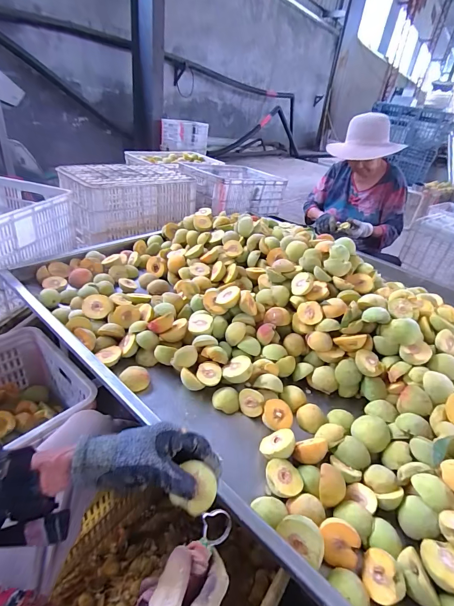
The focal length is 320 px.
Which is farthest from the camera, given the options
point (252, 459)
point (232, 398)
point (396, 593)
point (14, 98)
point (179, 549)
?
point (14, 98)

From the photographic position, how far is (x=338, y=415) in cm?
63.8

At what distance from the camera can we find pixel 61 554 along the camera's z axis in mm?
433

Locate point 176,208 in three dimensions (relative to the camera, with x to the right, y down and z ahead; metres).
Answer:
(-0.222, -0.411, 1.417)

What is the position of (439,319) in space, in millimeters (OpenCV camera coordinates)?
(463, 37, 704)

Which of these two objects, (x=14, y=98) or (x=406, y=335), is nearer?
(x=406, y=335)

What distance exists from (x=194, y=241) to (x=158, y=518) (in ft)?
2.47

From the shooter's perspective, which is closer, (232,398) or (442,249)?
(232,398)

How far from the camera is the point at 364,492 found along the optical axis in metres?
0.49

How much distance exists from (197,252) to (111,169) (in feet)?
2.28

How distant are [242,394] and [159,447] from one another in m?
0.27

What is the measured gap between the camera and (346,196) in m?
1.55

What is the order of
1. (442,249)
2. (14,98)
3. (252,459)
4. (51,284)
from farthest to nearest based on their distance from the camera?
(14,98) > (442,249) > (51,284) > (252,459)

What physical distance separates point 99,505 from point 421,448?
1.923 ft

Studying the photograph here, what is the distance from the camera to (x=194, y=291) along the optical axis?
81.3 cm

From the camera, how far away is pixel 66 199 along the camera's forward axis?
1054mm

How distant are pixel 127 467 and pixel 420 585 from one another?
0.38 metres

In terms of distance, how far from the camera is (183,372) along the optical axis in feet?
2.10

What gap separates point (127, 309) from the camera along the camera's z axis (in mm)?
745

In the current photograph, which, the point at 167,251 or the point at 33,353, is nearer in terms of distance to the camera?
the point at 33,353

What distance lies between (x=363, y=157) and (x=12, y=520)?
1491mm

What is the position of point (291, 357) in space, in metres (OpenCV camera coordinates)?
(0.138, 0.117, 0.698)

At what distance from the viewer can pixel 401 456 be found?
1.809ft
